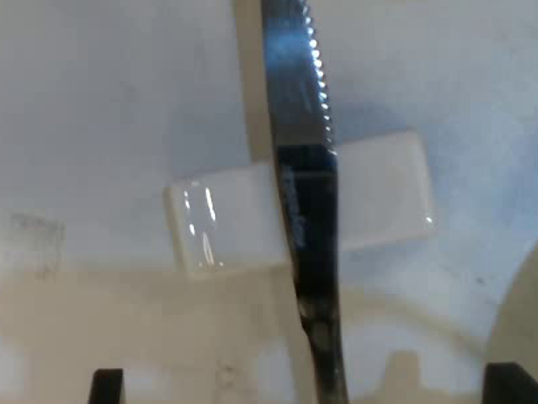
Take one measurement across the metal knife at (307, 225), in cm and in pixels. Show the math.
True span ≈ 1.4 cm
Edges: (286, 228), (338, 222)
Apparent span = √((338 − 286)² + (228 − 222)²) = 52 px
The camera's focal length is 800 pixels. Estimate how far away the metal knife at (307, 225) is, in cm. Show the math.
Distance = focal length × true span ÷ apparent span = 800 × 1.4 ÷ 52 = 21.5 cm
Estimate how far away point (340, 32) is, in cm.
24.8
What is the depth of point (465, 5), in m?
0.241
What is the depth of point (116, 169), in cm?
26.0
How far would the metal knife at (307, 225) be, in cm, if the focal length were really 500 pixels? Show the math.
Distance = focal length × true span ÷ apparent span = 500 × 1.4 ÷ 52 = 13.5 cm
